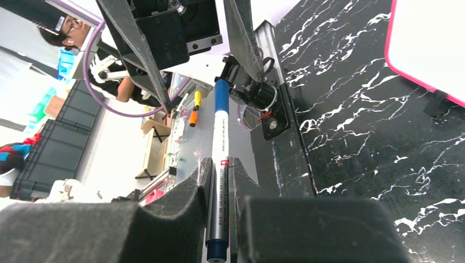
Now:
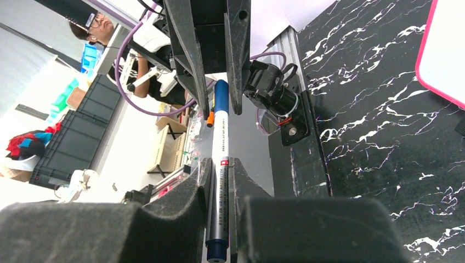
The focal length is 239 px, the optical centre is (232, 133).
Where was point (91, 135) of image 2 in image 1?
[74, 143]
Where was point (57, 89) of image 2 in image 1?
[33, 99]
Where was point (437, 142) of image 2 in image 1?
[409, 124]
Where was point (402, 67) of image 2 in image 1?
[373, 54]
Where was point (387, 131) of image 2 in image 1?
[363, 118]
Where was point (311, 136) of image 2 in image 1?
[292, 128]
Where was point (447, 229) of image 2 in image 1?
[422, 208]
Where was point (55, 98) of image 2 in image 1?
[32, 108]
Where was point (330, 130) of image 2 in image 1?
[309, 120]
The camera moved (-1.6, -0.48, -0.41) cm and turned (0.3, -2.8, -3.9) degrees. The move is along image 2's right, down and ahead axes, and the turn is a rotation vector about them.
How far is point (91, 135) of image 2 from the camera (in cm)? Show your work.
Same point in image 1: (74, 143)
Lens distortion: small
With the camera's turn undone = (74, 143) rotated by (-0.3, 2.8, 3.9) degrees = (90, 134)
Disparity in x = 90 - 91 = -1 px, too small to triangulate
Estimated depth ≈ 211.2 cm
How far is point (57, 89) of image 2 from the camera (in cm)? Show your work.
Same point in image 1: (33, 99)
Lens distortion: small
With the camera's turn undone = (33, 99) rotated by (-0.3, 2.8, 3.9) degrees = (55, 89)
Disparity in x = 55 - 57 = -2 px, too small to triangulate
Estimated depth ≈ 230.4 cm
